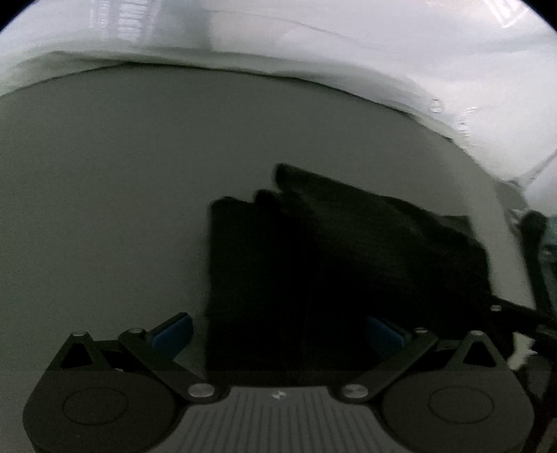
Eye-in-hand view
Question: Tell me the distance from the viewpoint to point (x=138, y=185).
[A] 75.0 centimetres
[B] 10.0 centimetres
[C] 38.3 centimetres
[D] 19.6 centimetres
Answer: [D]

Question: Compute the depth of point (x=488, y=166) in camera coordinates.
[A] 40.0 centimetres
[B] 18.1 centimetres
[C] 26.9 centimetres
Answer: [A]

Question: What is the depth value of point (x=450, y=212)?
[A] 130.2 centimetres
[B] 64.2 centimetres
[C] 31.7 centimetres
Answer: [C]

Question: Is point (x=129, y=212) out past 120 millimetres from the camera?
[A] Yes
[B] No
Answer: [A]

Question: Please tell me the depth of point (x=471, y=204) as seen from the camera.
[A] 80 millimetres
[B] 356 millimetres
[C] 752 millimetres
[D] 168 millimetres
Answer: [B]

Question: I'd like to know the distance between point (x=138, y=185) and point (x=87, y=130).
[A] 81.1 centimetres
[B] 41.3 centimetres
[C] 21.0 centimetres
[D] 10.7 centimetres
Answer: [D]

